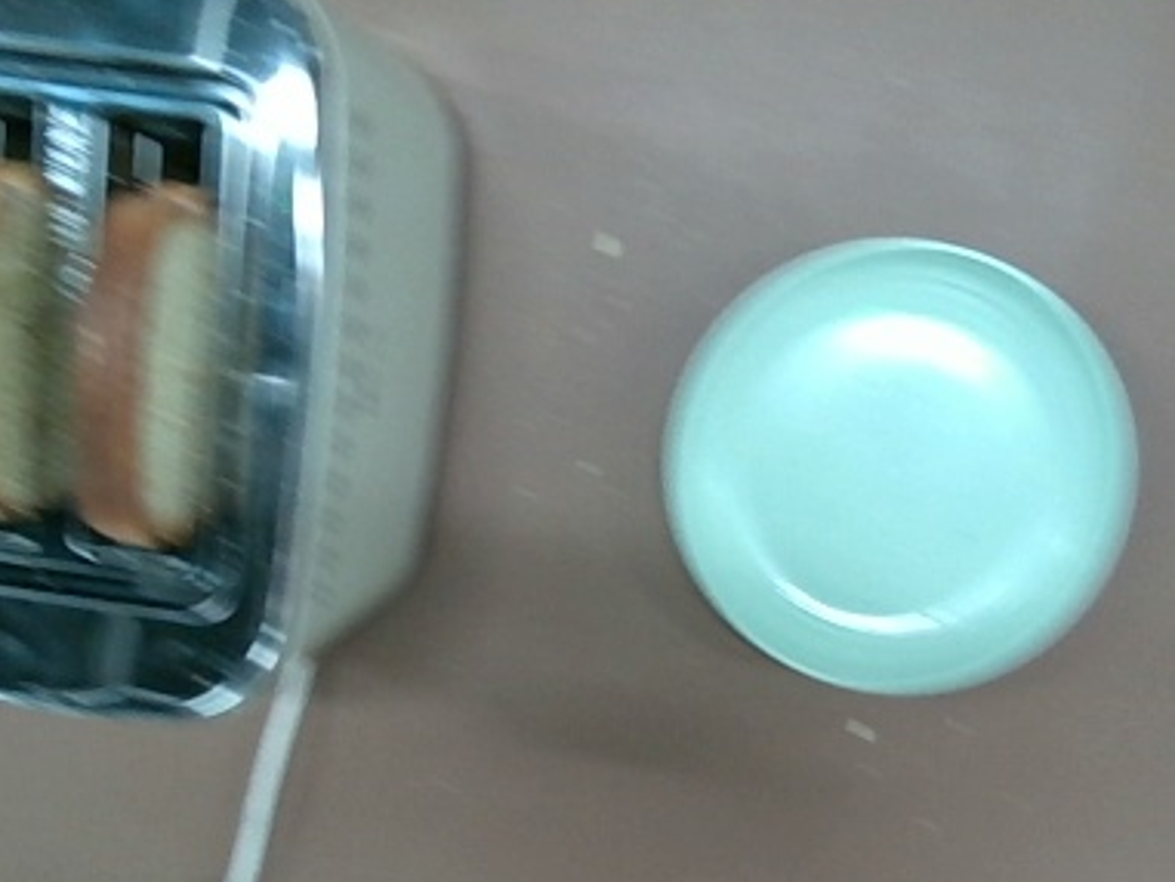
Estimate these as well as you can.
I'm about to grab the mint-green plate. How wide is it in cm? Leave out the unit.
20.4
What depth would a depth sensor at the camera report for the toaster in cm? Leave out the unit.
34.7
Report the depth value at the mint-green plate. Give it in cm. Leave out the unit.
53.7
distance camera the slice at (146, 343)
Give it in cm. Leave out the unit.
32.8
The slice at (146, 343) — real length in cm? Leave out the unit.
10.1
